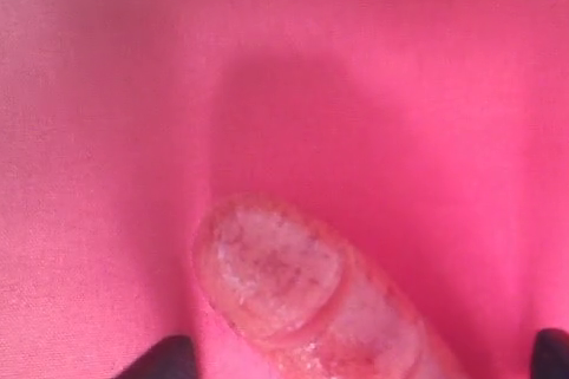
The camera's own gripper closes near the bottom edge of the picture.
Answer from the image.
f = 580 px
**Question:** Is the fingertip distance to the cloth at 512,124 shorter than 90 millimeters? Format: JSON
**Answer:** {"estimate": true}

